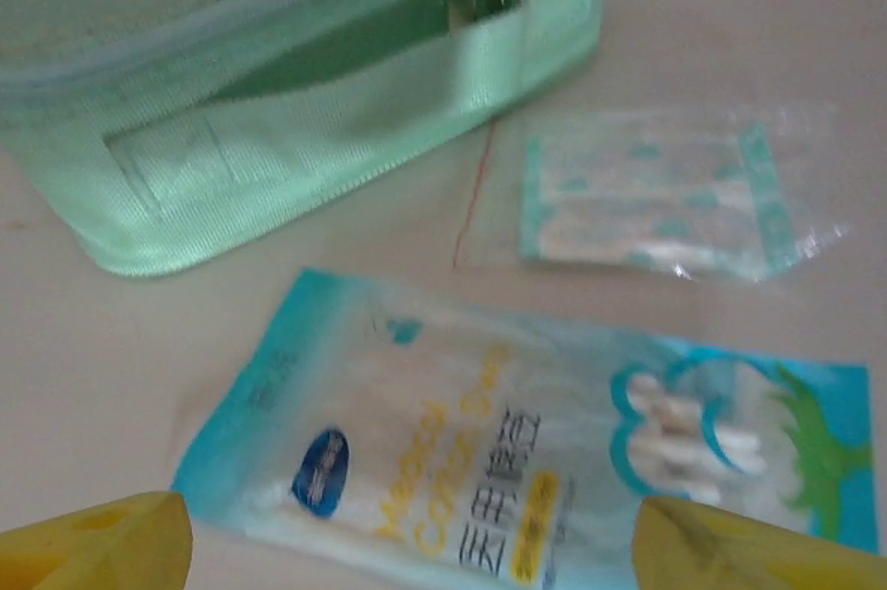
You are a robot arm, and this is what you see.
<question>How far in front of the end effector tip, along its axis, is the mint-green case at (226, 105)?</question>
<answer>Still 11.8 cm.</answer>
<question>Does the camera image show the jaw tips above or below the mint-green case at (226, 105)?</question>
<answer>In the camera image, the jaw tips are below the mint-green case at (226, 105).</answer>
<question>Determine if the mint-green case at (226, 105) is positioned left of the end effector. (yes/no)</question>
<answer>yes</answer>
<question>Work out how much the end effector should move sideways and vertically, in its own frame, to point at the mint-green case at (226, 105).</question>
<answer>Move the gripper 5.7 cm left and 4.9 cm up.</answer>
